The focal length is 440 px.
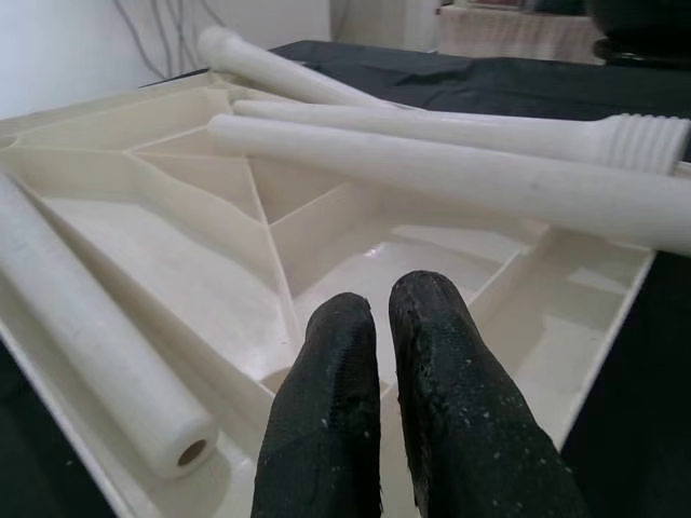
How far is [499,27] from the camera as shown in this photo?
1.006 metres

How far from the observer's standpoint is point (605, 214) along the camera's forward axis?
18.4 cm

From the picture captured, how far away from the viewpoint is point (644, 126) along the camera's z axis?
202mm

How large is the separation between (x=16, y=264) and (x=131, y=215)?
0.316ft

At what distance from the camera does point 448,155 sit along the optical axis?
0.218 m

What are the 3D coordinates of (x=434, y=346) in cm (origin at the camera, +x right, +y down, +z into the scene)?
(1.4, 1.4, 6.8)

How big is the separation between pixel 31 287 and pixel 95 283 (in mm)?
23

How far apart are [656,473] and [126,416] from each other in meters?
0.171

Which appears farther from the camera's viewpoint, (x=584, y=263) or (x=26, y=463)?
(x=584, y=263)

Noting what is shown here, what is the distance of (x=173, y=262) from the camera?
0.237 metres

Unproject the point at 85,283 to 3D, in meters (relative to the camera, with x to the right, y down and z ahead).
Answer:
(-0.111, 0.012, 0.187)

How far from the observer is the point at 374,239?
0.813 ft

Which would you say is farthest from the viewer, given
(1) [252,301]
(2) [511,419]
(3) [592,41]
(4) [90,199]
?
(3) [592,41]

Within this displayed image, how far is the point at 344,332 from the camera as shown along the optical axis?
2.94 inches

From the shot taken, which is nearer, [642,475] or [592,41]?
[642,475]

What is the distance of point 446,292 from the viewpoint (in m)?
0.084

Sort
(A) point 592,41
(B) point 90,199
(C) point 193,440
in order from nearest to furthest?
(C) point 193,440
(B) point 90,199
(A) point 592,41

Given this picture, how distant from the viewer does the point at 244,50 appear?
0.434 metres

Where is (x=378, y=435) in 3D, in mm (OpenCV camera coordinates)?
(5, 25, 61)

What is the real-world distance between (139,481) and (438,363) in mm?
116

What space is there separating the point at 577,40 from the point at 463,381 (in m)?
1.116

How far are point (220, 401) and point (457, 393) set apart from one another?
12.6 cm

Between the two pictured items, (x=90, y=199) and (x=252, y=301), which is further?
(x=90, y=199)
